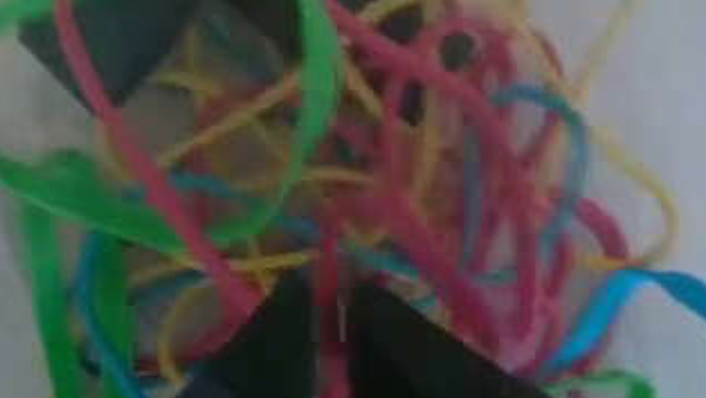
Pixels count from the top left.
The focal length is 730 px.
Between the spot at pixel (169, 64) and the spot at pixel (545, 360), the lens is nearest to the spot at pixel (169, 64).
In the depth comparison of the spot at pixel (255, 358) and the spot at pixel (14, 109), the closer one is the spot at pixel (255, 358).
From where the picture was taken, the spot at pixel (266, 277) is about 5.2 in away.
